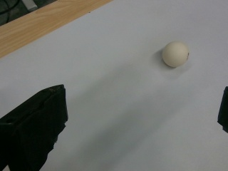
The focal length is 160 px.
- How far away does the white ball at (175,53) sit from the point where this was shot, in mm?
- 227mm.
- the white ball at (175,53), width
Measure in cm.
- 4.0cm.
